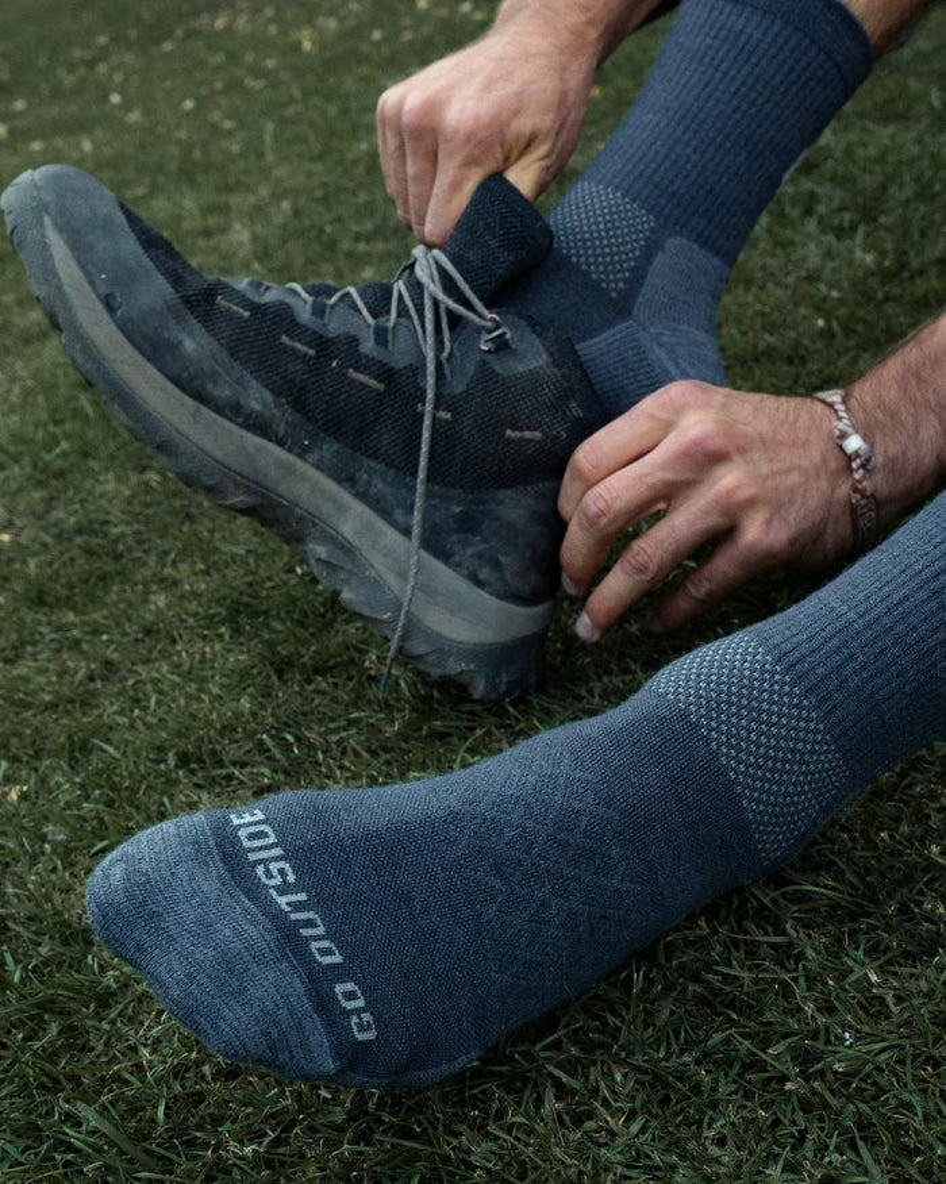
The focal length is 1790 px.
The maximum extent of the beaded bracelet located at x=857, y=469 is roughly 0.06 metres.
